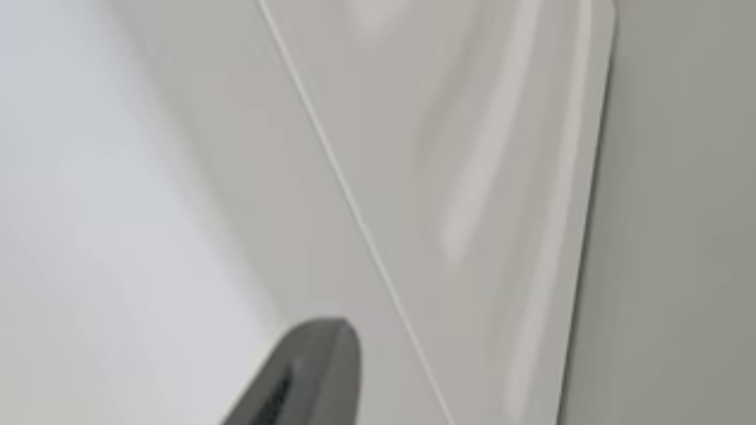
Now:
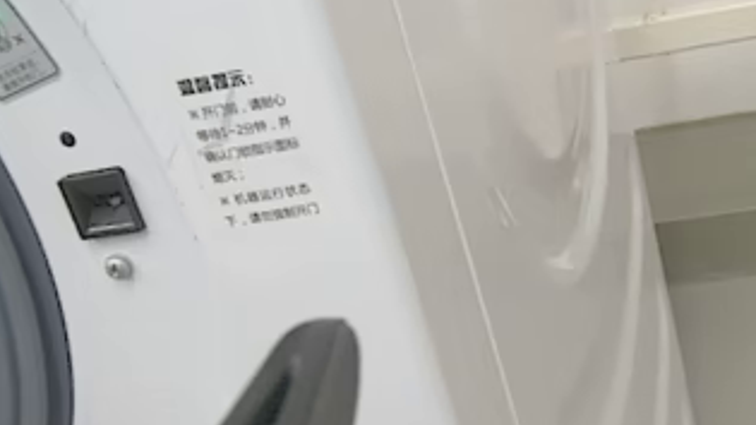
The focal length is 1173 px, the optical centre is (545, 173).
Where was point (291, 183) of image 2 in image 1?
out of view
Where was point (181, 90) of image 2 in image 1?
out of view
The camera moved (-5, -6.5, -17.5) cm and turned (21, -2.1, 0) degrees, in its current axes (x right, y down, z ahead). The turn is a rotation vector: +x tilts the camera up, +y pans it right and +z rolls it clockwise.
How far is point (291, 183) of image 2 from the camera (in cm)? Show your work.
In image 1: out of view, so can't triangulate
Depth by eye: about 33.2 cm
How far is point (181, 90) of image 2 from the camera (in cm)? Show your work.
In image 1: out of view, so can't triangulate
Depth by eye: about 32.5 cm
